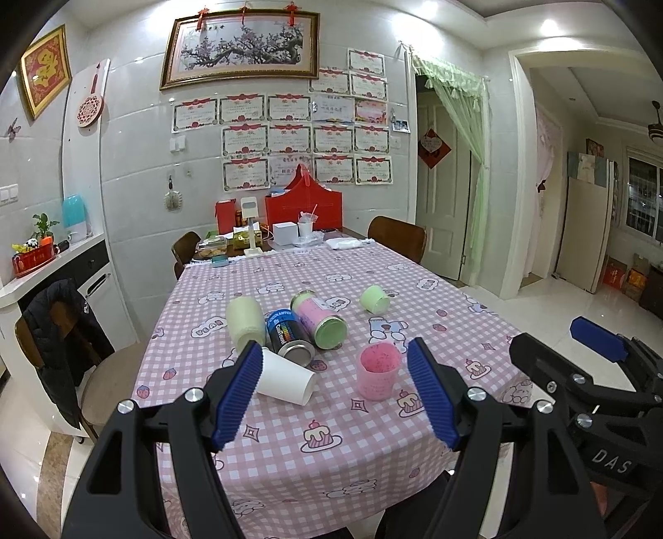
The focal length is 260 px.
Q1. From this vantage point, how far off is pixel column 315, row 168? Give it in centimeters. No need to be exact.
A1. 146 centimeters

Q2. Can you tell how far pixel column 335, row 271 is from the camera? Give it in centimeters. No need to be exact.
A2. 83 centimeters

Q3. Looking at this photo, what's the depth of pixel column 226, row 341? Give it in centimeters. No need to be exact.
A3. 48 centimeters

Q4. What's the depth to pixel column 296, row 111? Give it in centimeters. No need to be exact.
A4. 129 centimeters

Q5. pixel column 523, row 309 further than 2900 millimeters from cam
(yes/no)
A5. no

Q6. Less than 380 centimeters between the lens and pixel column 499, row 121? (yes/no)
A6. yes

